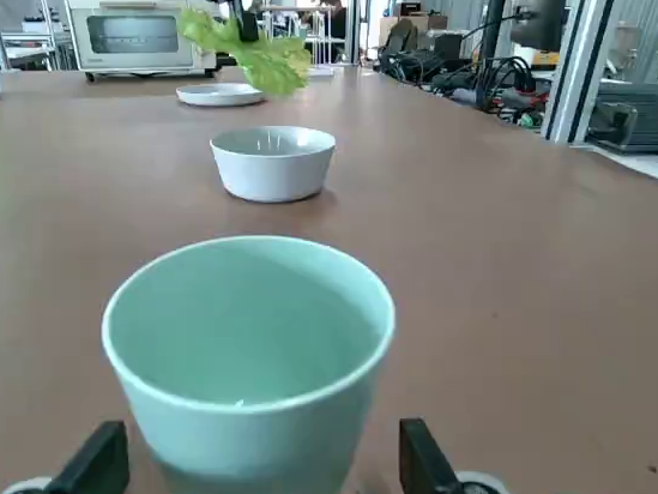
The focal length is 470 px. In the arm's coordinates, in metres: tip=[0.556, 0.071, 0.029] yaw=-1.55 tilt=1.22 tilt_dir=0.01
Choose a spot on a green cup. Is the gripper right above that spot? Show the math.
Green cup: pixel (248, 379)
Where the gripper would land: (268, 485)
Error right in the picture: about -0.009 m
Error up in the picture: about 0.023 m
Picture right, in the arm's axes = (cos(yaw), sin(yaw)) = (cos(-1.55), sin(-1.55)) = (0.021, -1.000)
Picture up, in the arm's axes = (-sin(yaw), cos(yaw)) = (1.000, 0.021)
Move = error right * picture right + error up * picture up = -0.009 * (0.021, -1.000) + 0.023 * (1.000, 0.021) = (0.023, 0.009) m
Target = tip + move = (0.556, 0.071) + (0.023, 0.009) = (0.579, 0.080) m
Length of the move = sqrt(0.023^2 + 0.009^2) = 0.025 m
Lined up (within 0.02 m)? 0.025 >= 0.02, so no
